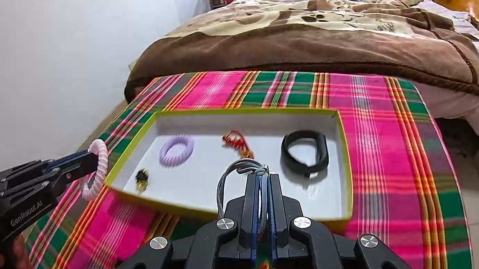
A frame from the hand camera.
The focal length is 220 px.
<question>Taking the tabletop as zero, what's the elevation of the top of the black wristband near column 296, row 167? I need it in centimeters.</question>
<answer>About 2.0 cm.</answer>
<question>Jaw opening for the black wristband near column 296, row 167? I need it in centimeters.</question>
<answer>About 5.1 cm.</answer>
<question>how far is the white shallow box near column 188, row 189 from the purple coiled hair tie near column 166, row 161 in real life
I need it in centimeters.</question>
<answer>About 5.9 cm.</answer>
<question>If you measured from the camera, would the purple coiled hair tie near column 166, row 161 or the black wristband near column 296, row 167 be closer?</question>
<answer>The black wristband.</answer>
